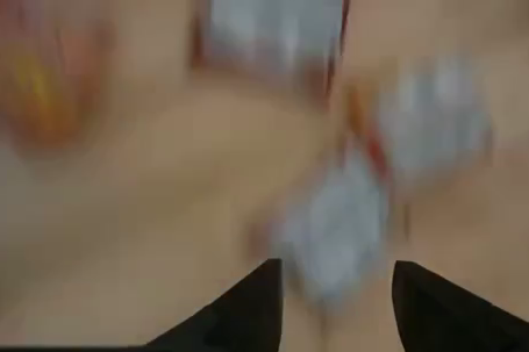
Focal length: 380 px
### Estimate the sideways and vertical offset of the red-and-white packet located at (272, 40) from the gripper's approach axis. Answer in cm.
To line the gripper up with the red-and-white packet located at (272, 40) in its own frame, it should move 4 cm left and 9 cm up.

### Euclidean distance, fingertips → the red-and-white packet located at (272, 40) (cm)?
The gap from the gripper tips to the red-and-white packet located at (272, 40) is around 29 cm.

